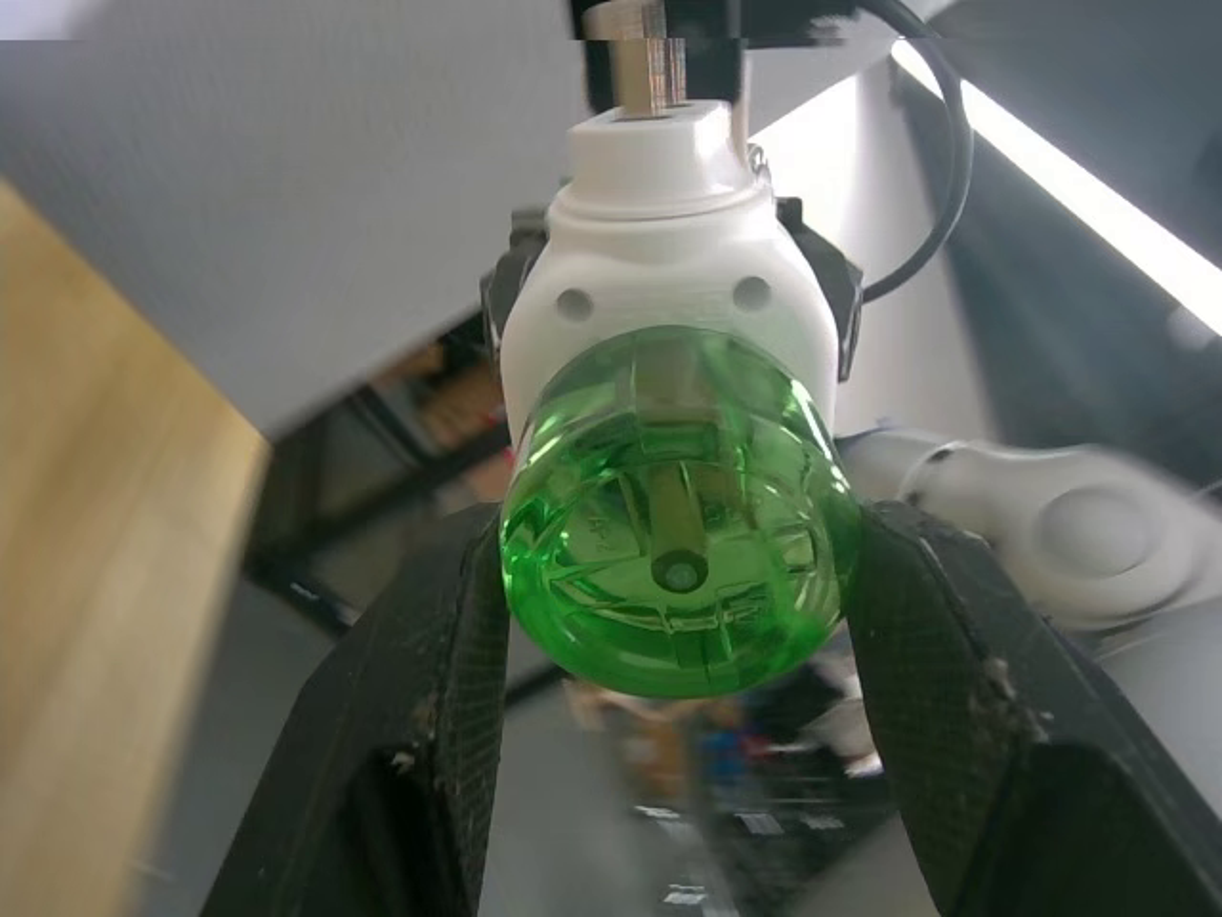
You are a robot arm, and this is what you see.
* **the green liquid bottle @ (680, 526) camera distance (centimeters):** 8.9
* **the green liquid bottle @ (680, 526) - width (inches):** 1.5
